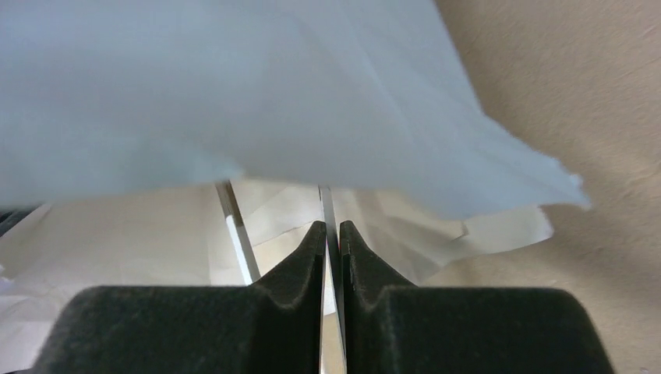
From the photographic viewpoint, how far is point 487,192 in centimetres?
15.7

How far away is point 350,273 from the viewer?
0.091 metres

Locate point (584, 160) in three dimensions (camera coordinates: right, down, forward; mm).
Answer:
(102, -13, 136)

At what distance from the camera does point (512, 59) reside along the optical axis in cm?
14.7

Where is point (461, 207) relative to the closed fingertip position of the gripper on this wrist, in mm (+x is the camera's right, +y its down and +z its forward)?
(63, -8, 15)

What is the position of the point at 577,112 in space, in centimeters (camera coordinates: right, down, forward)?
(9.8, -3.2, 13.5)

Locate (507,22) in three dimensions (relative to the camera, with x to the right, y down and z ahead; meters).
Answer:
(0.075, -0.074, 0.146)

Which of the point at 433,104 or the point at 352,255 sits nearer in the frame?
the point at 352,255

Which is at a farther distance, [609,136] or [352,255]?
[609,136]

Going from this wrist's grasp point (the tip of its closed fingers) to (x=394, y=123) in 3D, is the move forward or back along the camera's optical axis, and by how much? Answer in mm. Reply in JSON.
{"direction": "forward", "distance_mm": 21}

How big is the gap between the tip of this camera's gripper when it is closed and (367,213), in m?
0.051

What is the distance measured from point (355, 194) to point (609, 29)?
5.21 inches

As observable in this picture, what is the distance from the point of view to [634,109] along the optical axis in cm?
12.5

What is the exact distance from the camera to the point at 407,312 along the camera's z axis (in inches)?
1.37

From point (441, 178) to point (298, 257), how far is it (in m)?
0.094

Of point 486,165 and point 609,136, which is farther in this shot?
point 486,165

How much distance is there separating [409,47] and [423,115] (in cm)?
3.5

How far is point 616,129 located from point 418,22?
0.320 ft

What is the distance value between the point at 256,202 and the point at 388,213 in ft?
0.309

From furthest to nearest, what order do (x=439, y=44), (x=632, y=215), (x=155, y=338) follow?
1. (x=439, y=44)
2. (x=632, y=215)
3. (x=155, y=338)

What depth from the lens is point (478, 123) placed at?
6.21 inches

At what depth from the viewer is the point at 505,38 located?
0.484ft

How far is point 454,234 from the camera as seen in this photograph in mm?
171

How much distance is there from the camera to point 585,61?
0.431 feet

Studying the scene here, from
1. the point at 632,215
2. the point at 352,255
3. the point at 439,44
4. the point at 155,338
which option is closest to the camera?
the point at 155,338

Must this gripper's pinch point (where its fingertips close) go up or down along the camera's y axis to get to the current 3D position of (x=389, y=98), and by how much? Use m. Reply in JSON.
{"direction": "up", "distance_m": 0.063}

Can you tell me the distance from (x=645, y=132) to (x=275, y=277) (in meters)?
0.143
